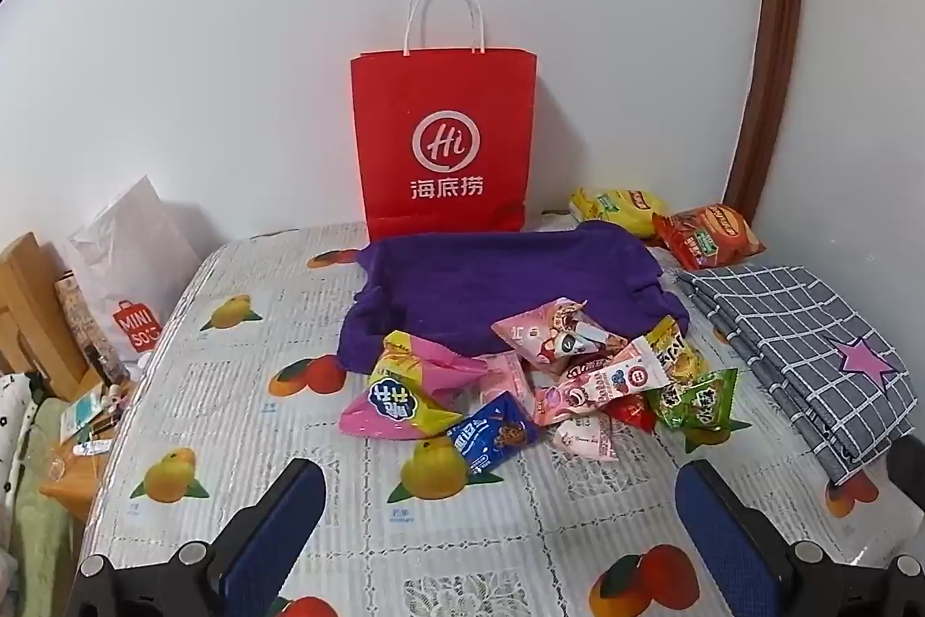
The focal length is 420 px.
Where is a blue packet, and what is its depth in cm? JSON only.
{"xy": [495, 434], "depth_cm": 31.6}
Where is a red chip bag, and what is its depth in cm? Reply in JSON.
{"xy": [707, 236], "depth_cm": 55.6}
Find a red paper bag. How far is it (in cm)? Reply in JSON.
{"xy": [442, 122], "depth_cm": 46.0}
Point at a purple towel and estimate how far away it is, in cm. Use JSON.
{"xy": [442, 289], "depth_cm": 48.7}
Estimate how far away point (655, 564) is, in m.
0.251
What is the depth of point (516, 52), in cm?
42.5
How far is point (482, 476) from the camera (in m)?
0.307
